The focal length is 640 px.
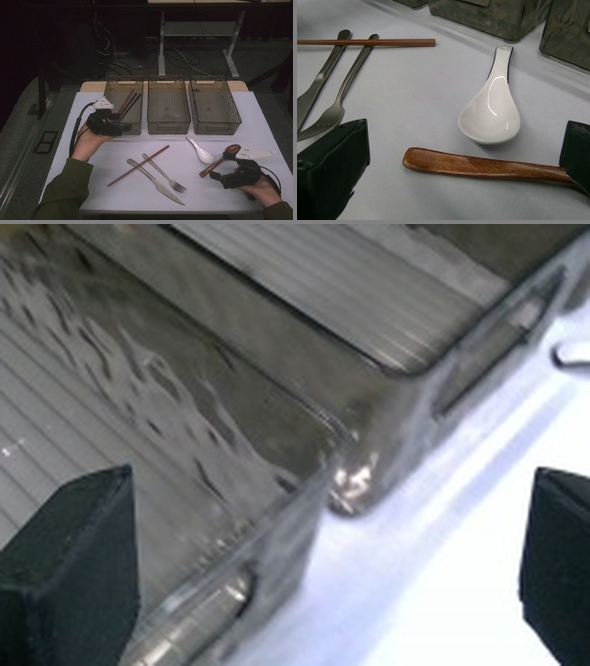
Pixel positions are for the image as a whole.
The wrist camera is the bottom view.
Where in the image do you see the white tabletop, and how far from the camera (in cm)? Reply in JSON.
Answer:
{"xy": [477, 603], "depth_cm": 22.4}

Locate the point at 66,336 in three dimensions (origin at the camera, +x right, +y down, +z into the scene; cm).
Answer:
(-9.1, -4.3, 25.3)

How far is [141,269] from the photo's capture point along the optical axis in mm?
230

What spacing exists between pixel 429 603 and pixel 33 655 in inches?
6.92

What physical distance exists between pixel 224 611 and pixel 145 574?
0.059 m

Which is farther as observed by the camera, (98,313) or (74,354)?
(74,354)

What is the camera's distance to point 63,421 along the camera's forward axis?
0.810ft

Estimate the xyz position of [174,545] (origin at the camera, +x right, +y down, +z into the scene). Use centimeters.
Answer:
(-4.2, 3.5, 22.0)

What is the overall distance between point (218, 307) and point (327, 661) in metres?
0.121

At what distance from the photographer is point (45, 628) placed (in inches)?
2.57

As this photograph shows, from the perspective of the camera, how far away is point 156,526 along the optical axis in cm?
22.3

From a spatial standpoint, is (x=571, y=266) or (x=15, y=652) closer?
(x=15, y=652)

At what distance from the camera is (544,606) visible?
3.67 inches

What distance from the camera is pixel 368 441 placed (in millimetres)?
202

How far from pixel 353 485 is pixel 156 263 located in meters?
0.103

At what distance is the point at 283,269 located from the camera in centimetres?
32.5

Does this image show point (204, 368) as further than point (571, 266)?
No

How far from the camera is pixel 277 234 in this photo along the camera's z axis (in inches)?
13.47
